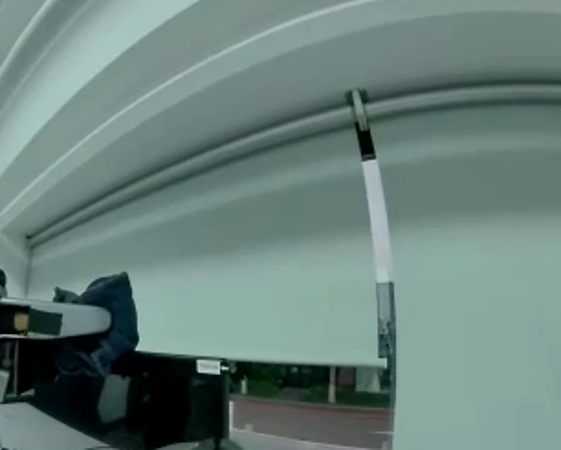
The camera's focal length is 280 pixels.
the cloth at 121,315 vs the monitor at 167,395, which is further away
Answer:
The cloth
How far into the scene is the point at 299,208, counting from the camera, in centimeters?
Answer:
Approx. 69.3 cm
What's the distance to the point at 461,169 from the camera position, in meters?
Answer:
Approx. 0.595 m
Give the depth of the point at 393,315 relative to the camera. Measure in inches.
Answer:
Approx. 21.1 in
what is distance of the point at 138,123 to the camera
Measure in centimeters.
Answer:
Approx. 72.4 cm
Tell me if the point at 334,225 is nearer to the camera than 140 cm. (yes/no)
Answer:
Yes
